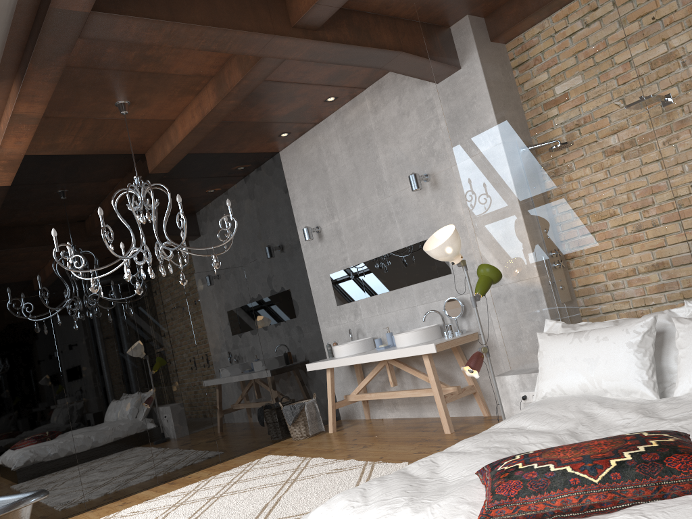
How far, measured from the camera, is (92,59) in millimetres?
4319

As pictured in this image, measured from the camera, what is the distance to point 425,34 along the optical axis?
4.58 metres

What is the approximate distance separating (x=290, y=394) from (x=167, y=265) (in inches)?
79.1

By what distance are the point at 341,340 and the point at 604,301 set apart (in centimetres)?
370

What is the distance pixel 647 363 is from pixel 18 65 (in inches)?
161

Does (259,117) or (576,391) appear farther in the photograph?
(259,117)

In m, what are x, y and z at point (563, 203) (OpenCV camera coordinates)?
(1.40, -0.36, 3.85)

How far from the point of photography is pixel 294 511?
3818 millimetres

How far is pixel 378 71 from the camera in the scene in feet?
18.9

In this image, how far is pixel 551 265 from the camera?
3969mm

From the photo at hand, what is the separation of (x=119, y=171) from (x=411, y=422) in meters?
3.94

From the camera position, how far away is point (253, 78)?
475 cm

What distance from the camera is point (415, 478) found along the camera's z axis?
255cm

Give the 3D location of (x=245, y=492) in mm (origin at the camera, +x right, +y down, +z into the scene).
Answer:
(-775, 1803, 4628)

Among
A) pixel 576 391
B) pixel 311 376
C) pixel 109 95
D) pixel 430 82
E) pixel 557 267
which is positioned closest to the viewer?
pixel 576 391

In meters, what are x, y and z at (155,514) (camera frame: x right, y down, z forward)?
(-1.47, 1.97, 4.62)

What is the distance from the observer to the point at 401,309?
6.09 metres

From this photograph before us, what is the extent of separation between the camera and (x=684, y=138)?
127 inches

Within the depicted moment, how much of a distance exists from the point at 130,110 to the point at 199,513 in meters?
3.41

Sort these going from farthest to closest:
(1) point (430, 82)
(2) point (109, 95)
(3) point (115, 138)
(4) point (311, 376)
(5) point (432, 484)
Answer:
(4) point (311, 376), (3) point (115, 138), (1) point (430, 82), (2) point (109, 95), (5) point (432, 484)

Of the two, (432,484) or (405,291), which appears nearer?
(432,484)

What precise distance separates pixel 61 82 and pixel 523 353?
3.96 meters

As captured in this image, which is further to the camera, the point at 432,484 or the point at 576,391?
the point at 576,391
